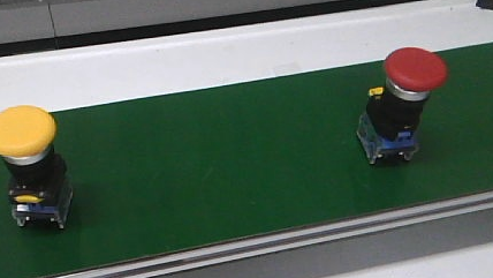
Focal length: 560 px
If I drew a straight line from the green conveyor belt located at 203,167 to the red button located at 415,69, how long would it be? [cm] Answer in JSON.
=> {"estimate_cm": 14.9}
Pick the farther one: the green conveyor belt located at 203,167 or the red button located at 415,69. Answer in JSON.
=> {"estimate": "green conveyor belt"}
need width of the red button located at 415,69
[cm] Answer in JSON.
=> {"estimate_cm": 3.6}
